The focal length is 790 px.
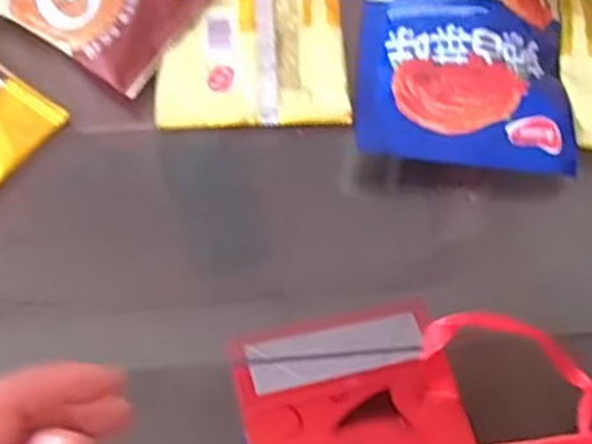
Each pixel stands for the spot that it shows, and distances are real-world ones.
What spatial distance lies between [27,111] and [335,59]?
0.167m

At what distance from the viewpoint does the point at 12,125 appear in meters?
0.420

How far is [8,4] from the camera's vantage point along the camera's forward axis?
0.433 metres

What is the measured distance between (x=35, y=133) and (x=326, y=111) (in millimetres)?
153

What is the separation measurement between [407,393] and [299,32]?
1.235ft

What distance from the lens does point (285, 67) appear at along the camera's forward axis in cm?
43.4

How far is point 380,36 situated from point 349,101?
0.043 metres

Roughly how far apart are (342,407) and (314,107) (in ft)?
1.148

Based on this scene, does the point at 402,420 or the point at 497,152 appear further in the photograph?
the point at 402,420

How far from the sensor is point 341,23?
17.52 inches

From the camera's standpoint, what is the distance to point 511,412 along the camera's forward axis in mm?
696

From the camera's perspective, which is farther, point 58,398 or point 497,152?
point 497,152

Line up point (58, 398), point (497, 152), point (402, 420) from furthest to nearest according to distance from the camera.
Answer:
point (402, 420) → point (497, 152) → point (58, 398)

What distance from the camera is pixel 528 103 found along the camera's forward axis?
0.419 meters

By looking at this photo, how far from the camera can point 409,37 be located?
0.431 meters

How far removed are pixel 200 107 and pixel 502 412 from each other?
0.425m

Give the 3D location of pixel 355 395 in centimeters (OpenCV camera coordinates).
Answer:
(5.3, 15.0, 69.6)

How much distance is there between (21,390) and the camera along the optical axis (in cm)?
28.1

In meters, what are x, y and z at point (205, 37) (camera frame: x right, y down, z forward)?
(-0.050, -0.103, 0.437)

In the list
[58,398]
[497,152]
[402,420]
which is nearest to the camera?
[58,398]

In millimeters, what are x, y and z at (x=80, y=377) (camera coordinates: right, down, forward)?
(-78, 56, 297)

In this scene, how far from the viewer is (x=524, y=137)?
1.351ft
